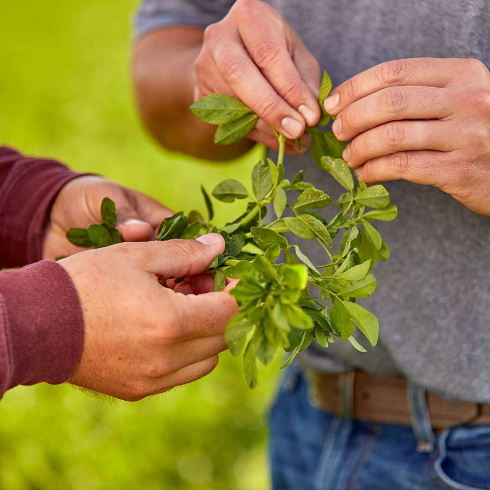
### Need depth of the surface at column 485, row 403 from the camera.
747 mm or so.

### Need depth of the belt loop at column 420, row 418 from the camera.
784 mm or so.

### Need depth of the leaf cluster at column 268, row 251 from the camera.
597 mm or so.

### Need depth of the surface at column 81, row 363 from the camera.
608 mm or so.

### Need depth of the surface at column 422, row 361 from the camera.
756 mm or so.

